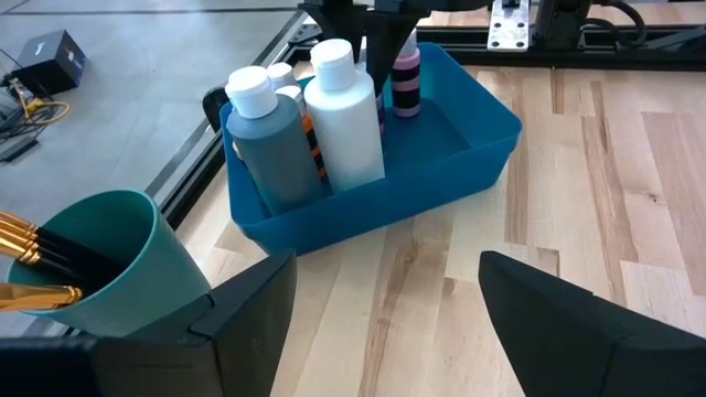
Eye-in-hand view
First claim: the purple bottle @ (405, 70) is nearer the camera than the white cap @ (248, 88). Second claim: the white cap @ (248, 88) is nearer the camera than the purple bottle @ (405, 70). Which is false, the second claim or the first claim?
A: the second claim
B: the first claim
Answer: B
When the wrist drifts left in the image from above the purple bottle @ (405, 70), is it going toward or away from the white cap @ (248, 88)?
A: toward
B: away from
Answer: A
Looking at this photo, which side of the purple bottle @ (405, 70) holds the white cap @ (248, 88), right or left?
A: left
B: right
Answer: A
